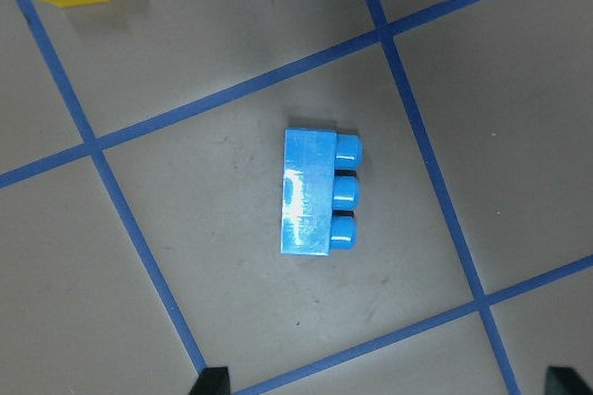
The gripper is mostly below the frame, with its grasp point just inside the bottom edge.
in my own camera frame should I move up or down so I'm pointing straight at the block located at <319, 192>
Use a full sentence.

The gripper, to aim squarely at the block located at <319, 192>, must move in the image up.

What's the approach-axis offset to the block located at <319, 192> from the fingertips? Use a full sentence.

Moving straight along its axis, the tool tip reaches the level of the block located at <319, 192> after 22.6 centimeters.

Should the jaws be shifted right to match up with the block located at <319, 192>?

Nope.

